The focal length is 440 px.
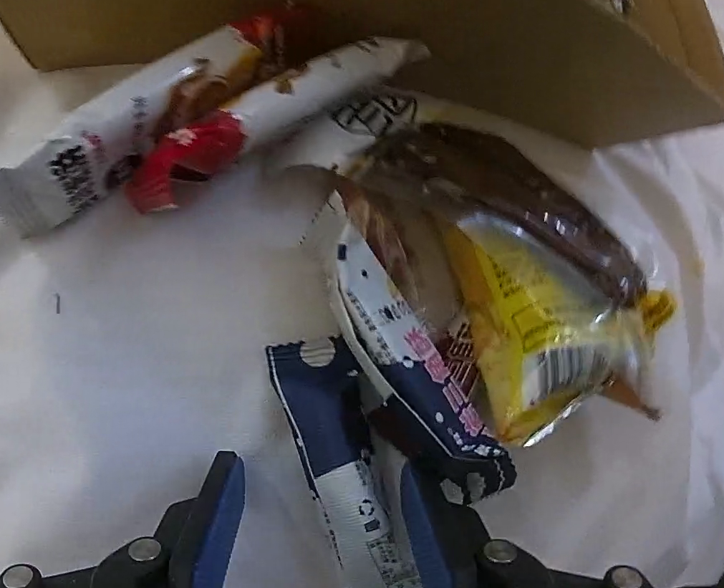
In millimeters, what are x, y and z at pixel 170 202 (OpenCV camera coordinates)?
(-45, -23, 98)

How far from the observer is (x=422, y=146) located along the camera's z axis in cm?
12.3

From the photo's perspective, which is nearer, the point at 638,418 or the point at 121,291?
the point at 121,291

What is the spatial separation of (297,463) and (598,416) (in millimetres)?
119

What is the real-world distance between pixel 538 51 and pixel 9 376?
0.632ft

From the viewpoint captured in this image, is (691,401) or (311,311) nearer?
(311,311)

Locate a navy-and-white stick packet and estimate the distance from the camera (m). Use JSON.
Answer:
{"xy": [354, 490], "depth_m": 0.102}

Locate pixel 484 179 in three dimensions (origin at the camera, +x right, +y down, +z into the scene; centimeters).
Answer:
(3.4, -3.2, 11.7)

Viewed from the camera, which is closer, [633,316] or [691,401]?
[633,316]

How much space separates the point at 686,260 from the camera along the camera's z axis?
0.663ft

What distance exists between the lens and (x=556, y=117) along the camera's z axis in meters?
0.176

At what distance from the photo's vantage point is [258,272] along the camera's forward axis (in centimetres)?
12.4

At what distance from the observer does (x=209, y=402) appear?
11.0 centimetres

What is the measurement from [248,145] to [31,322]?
0.078 meters

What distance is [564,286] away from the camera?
4.29 inches

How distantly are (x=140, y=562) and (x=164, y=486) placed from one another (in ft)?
0.134

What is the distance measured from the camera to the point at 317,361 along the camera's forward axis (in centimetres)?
11.7

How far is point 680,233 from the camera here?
8.07 inches
